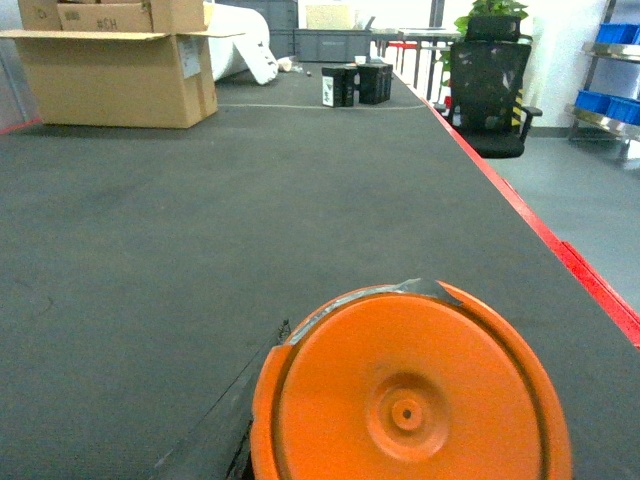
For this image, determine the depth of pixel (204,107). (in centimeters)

~127.5cm

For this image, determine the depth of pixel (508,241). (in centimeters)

~61.2cm

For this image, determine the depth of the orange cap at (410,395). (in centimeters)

~6.7cm

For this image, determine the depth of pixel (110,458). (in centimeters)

~31.0cm

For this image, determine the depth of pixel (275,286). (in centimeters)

~50.1cm

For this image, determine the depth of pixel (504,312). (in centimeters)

~46.2cm

